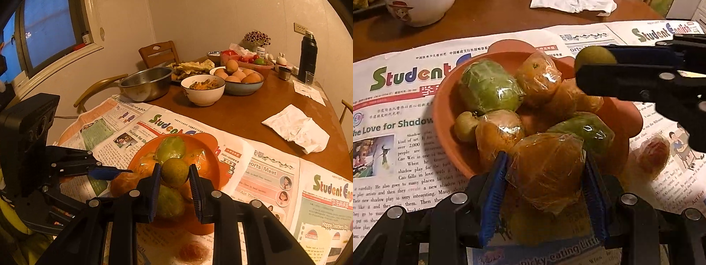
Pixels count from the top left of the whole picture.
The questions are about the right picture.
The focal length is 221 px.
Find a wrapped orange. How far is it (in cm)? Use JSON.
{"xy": [548, 173], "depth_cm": 9.6}
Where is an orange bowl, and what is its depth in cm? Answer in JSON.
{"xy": [444, 105], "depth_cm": 16.1}
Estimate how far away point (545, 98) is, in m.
0.17
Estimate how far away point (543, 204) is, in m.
0.10
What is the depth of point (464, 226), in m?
0.07
